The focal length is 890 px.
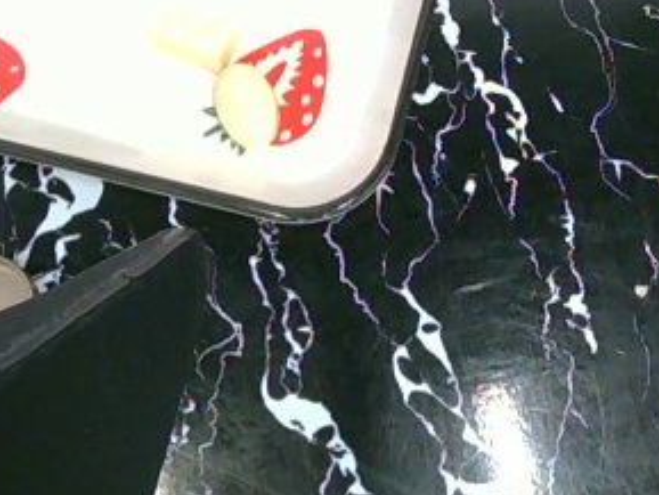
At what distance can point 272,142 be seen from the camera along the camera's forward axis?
15.64 inches

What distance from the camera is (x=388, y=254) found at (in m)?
0.393

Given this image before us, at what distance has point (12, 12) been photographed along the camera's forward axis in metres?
0.410

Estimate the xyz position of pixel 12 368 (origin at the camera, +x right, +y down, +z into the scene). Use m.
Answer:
(-0.031, 0.012, 0.095)

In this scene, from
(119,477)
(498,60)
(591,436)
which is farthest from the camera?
(498,60)

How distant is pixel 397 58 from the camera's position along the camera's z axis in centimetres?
40.3

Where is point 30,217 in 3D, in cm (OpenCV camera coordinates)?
(-12.3, -1.4, 39.7)

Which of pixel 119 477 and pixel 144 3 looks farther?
pixel 144 3

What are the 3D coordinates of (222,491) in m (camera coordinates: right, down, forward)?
(-0.041, 0.096, 0.375)

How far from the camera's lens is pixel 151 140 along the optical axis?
1.305 feet

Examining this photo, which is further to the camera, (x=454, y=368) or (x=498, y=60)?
(x=498, y=60)

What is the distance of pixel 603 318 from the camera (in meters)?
0.387

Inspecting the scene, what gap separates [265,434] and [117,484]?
0.853 ft

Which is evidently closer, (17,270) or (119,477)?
(119,477)

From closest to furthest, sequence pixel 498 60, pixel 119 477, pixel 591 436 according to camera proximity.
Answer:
pixel 119 477
pixel 591 436
pixel 498 60

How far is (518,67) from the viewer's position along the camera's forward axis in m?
0.410

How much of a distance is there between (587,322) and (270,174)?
0.153 m

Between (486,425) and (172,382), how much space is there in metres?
0.259

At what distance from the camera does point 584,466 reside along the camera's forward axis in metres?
0.376

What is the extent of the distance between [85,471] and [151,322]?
0.024m

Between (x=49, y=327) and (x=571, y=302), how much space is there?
315 mm

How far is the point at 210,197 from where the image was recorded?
0.382 metres

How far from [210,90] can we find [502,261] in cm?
15.0
